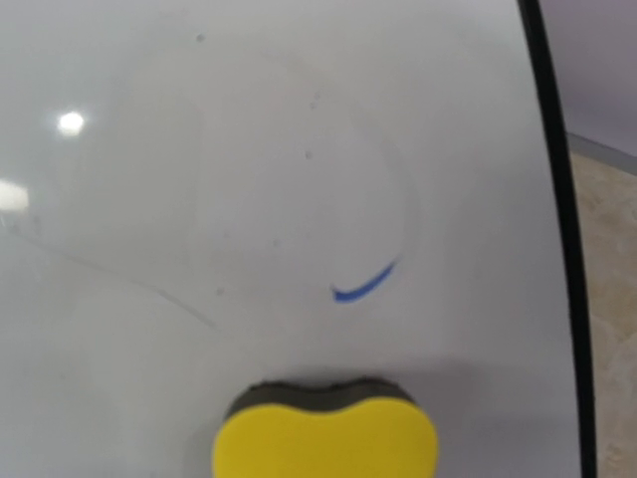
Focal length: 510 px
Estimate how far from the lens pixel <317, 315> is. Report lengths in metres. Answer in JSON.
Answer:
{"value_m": 0.091}
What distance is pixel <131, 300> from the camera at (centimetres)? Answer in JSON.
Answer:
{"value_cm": 8.5}
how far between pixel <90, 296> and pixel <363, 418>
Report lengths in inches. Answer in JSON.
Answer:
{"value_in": 2.0}
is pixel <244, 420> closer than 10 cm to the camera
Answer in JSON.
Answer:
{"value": true}
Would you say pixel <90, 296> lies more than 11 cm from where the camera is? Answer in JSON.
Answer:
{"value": false}
